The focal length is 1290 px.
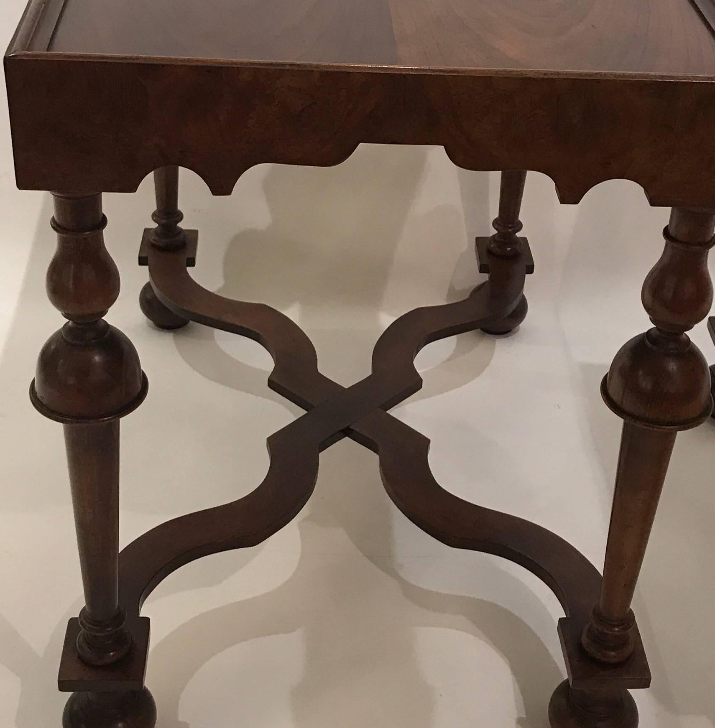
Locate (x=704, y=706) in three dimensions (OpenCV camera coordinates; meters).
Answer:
(0.30, 0.29, 1.09)

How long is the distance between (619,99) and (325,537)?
639 millimetres

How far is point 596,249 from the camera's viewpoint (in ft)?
5.53

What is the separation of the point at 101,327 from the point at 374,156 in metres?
0.85

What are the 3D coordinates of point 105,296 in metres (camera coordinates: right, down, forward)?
(-0.16, -0.04, 0.82)

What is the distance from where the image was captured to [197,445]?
1376 mm

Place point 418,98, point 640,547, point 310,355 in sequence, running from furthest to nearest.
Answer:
point 310,355, point 640,547, point 418,98

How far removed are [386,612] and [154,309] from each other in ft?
1.76

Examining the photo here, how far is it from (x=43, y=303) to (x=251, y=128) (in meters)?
0.90

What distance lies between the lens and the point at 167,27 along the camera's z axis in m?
0.78

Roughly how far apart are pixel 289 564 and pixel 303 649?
4.5 inches

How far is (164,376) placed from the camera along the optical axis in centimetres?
148

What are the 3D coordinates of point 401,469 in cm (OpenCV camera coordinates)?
(4, 10, 119)

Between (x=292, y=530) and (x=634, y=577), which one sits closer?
(x=634, y=577)

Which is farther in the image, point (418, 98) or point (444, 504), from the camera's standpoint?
point (444, 504)

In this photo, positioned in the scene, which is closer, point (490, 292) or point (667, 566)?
point (667, 566)

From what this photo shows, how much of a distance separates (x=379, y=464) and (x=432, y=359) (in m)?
0.32

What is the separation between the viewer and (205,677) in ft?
3.61

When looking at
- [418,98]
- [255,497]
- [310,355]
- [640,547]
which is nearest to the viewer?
[418,98]

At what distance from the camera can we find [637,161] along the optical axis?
76cm

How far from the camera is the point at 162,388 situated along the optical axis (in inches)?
57.4

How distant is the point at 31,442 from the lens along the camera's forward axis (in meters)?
1.36

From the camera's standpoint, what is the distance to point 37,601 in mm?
1167
